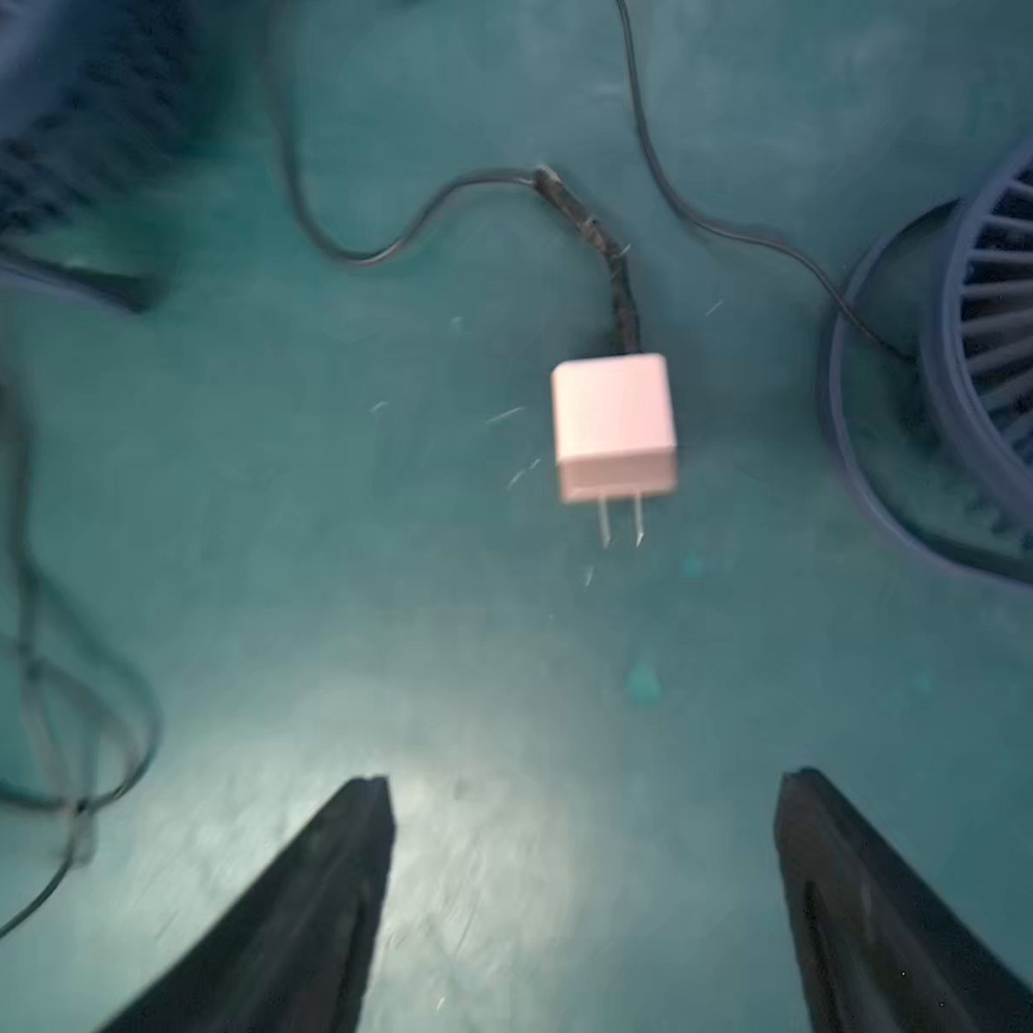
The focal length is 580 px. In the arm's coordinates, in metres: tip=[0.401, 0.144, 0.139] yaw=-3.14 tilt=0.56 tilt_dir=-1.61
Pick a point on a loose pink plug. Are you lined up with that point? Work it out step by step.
Loose pink plug: at (614, 429)
Going straight down, the gripper lands at: (574, 666)
Gap right in the picture ≈ 0.012 m
Gap up in the picture ≈ 0.081 m
Picture right, in the arm's axes = (cos(yaw), sin(yaw)) = (cos(-3.14), sin(-3.14)) = (-1.000, -0.002)
Picture up, in the arm's axes = (-sin(yaw), cos(yaw)) = (0.002, -1.000)
Move = gap right × picture right + gap up × picture up = 0.012 × (-1.000, -0.002) + 0.081 × (0.002, -1.000) = (-0.012, -0.081) m
Target = tip + move = (0.401, 0.144) + (-0.012, -0.081) = (0.389, 0.063) m
Length of the move = √((-0.012)² + (-0.081)²) = 0.082 m
Lined up (within 0.02 m)? 0.082 ≥ 0.02, so no
